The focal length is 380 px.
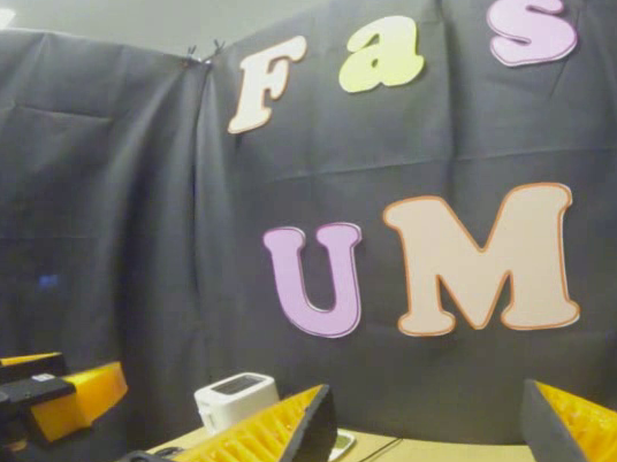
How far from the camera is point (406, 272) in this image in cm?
70.4

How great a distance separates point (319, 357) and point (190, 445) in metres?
0.446

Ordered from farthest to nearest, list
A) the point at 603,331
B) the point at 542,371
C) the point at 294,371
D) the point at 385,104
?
the point at 294,371 → the point at 385,104 → the point at 542,371 → the point at 603,331

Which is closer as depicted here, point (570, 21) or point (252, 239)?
point (570, 21)

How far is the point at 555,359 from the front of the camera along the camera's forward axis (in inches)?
20.90

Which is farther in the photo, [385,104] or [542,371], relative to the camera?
[385,104]

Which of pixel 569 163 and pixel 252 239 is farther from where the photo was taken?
pixel 252 239

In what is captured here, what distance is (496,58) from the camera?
1.904ft

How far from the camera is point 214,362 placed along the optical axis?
1.092 meters

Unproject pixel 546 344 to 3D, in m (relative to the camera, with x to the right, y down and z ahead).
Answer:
(0.420, 0.242, 0.542)

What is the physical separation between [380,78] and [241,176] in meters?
0.470

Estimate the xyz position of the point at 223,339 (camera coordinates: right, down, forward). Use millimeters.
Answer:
(-272, 360, 1058)

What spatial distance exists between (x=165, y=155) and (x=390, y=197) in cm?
77.1

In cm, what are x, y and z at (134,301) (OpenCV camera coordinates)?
(-53.8, 22.5, 100.4)

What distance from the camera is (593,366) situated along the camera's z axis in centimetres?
48.7

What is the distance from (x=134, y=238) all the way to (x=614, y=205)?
1162mm

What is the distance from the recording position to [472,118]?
0.614 metres

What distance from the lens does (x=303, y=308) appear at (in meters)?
0.861

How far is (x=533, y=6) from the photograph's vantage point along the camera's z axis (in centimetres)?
52.3

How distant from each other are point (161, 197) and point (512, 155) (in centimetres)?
97.4

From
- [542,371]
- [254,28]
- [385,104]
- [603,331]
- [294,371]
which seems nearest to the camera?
[603,331]

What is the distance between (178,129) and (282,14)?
528 mm

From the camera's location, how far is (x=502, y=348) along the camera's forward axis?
0.593 meters
